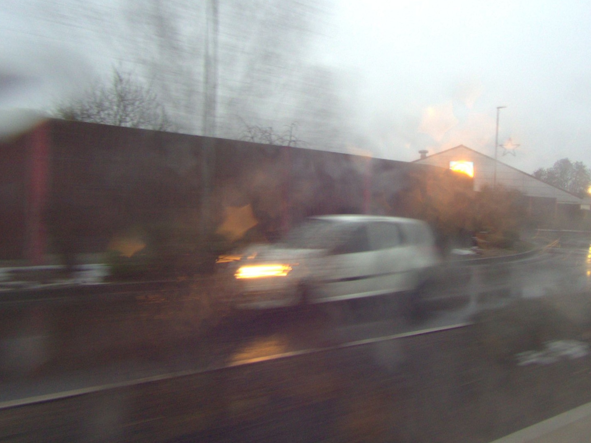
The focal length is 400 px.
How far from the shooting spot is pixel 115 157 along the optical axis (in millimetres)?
1856

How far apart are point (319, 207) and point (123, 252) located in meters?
0.97

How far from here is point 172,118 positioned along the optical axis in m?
2.20

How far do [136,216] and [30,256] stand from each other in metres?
0.57

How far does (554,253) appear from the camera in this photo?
35888 mm

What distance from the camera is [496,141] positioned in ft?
86.1

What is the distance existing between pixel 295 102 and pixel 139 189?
1.29 meters

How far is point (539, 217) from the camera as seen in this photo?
35.2 metres

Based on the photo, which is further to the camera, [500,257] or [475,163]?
[475,163]

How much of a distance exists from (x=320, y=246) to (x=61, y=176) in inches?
55.7

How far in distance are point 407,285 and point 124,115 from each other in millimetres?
5753

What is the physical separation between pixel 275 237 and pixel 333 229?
50 centimetres

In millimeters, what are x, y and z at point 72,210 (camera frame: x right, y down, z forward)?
(-1246, -62, 2329)

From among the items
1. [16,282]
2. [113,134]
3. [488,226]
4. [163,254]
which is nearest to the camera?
[113,134]

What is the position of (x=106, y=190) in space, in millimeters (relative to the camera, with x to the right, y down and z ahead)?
(-830, -132, 1826)

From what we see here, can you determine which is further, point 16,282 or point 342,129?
point 16,282

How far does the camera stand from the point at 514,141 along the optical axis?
25814 mm

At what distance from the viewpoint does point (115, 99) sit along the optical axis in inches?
82.8

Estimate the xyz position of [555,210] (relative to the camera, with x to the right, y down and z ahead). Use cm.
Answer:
(2420, -94, 3601)

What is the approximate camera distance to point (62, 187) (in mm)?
2019

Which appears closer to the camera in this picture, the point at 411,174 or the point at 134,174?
the point at 134,174

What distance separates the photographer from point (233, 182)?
1.89 meters

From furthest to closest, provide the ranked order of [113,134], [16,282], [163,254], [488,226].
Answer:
[488,226] > [16,282] > [163,254] > [113,134]
